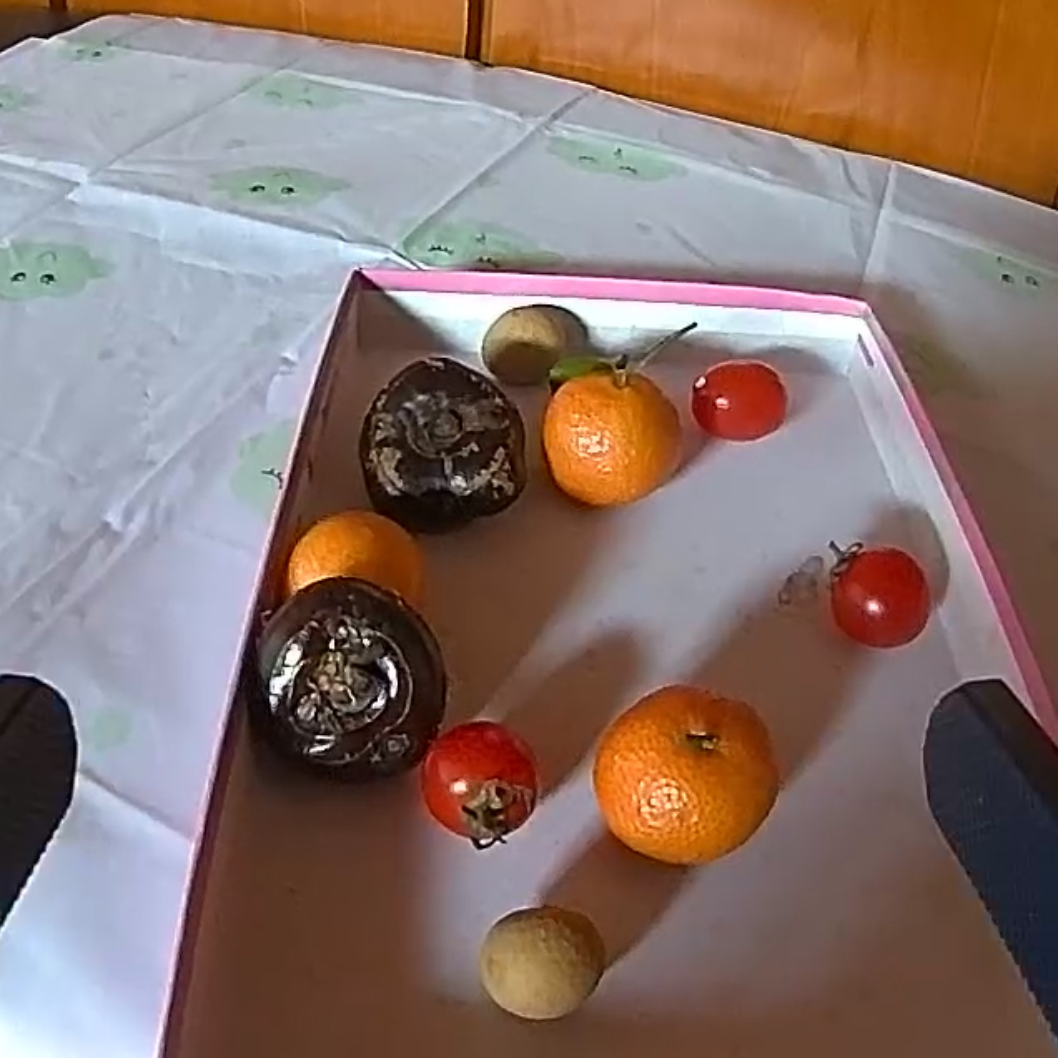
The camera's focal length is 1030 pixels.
Query: The small yellow fruit at (x=538, y=959) or the dark fruit at (x=444, y=433): which one is nearer the camera?
Result: the small yellow fruit
Query: What's the grasp width for the dark fruit at (x=444, y=433), in inches? Round it. Write numbers in words.
Result: two inches
